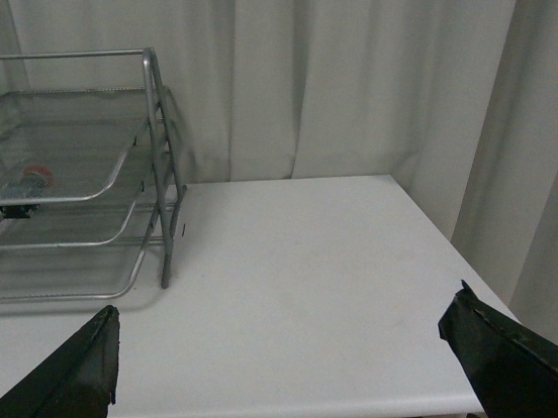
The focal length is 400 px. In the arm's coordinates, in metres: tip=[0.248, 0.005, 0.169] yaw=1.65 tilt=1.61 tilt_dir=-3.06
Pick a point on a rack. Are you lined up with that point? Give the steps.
Rack: pixel (44, 184)
Spot straight below the gripper: below the picture
Error right in the picture ~ -0.229 m
Error up in the picture ~ 0.339 m
Picture right, in the arm's axes = (cos(yaw), sin(yaw)) = (cos(1.65), sin(1.65)) = (-0.079, 0.997)
Picture up, in the arm's axes = (-sin(yaw), cos(yaw)) = (-0.997, -0.079)
Move = error right * picture right + error up * picture up = -0.229 * (-0.079, 0.997) + 0.339 * (-0.997, -0.079) = (-0.320, -0.255) m
New position = tip + move = (0.248, 0.005) + (-0.320, -0.255) = (-0.072, -0.250) m
Distance to move = sqrt((-0.320)**2 + (-0.255)**2) = 0.409 m
Lined up (within 0.02 m)? 0.409 >= 0.02, so no
